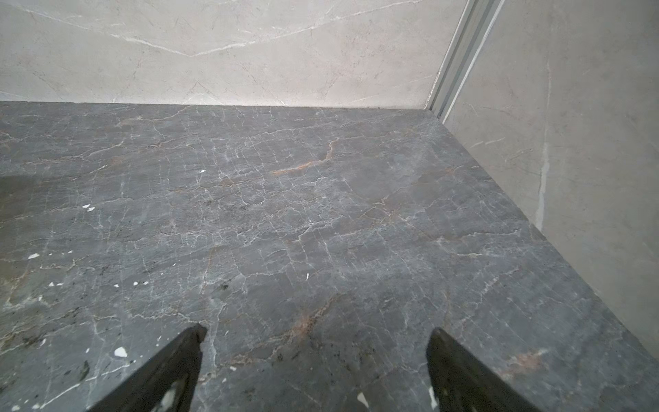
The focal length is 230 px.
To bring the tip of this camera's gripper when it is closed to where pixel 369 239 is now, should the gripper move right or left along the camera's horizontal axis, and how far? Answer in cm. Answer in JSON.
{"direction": "right", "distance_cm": 5.2}

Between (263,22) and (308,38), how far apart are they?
0.069 meters

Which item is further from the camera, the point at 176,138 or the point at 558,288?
the point at 176,138

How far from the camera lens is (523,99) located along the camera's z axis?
0.325 meters

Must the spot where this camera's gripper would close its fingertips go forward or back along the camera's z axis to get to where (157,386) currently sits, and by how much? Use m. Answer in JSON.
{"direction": "back", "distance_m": 0.032}

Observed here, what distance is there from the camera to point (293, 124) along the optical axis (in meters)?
0.359

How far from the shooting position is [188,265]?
0.195 metres

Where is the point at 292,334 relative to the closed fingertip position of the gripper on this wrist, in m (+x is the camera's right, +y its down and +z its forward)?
(-0.016, 0.037, 0.073)

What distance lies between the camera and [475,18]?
0.375 meters

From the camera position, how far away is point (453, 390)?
0.084 metres

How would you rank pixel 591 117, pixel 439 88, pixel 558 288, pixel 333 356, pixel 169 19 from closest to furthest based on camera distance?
pixel 333 356
pixel 558 288
pixel 591 117
pixel 169 19
pixel 439 88

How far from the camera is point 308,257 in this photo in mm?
208

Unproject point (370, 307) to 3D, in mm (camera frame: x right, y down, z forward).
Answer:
(43, 76, 184)

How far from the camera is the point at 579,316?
193 mm

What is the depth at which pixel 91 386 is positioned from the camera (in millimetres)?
140

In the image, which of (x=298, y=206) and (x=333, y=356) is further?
(x=298, y=206)

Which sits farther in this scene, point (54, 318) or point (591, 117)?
point (591, 117)

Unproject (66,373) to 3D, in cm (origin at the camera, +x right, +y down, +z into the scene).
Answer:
(-15.6, 9.8, 14.3)

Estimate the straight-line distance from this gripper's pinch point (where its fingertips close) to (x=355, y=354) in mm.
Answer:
87

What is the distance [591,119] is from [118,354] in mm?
487

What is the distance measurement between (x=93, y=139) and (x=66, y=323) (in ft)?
0.773

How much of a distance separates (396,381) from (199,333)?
13.8 centimetres

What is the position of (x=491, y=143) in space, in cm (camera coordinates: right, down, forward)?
(28.1, -9.3, 37.1)

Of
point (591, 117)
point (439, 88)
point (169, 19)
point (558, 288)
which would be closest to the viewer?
point (558, 288)

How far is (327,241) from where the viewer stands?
0.727 ft

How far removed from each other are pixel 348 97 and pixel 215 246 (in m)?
0.346

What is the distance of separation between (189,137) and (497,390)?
1.184ft
